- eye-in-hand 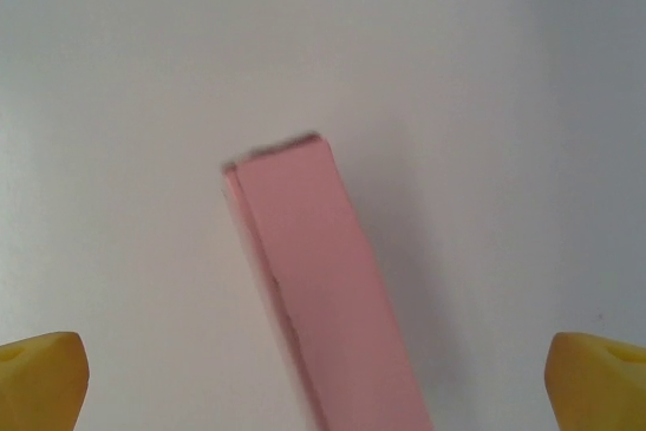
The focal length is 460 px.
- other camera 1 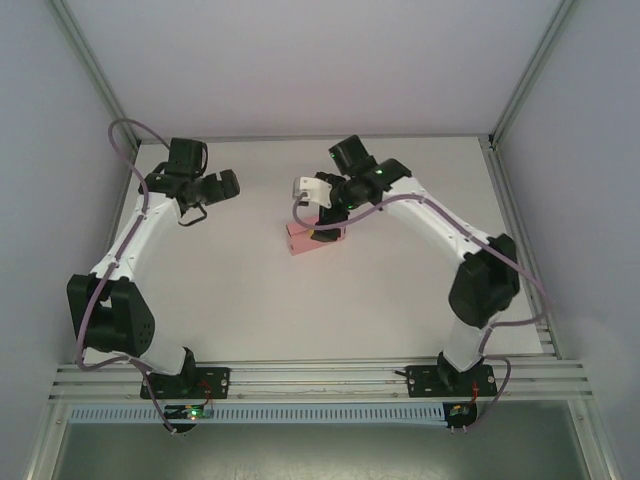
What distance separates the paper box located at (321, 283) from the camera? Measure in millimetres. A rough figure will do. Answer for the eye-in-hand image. 165
